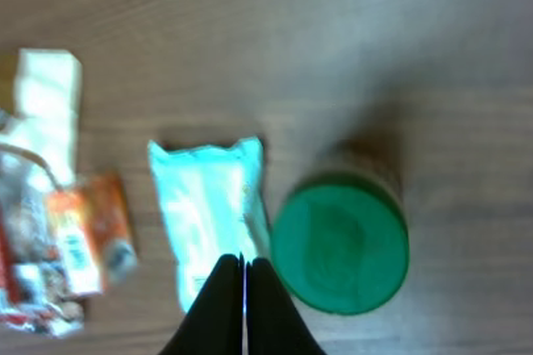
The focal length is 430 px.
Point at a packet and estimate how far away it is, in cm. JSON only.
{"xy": [207, 176], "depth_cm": 27.5}
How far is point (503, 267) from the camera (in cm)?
25.8
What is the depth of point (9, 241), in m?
0.323
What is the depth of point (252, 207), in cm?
27.7
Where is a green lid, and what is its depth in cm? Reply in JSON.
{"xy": [338, 241], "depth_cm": 19.5}
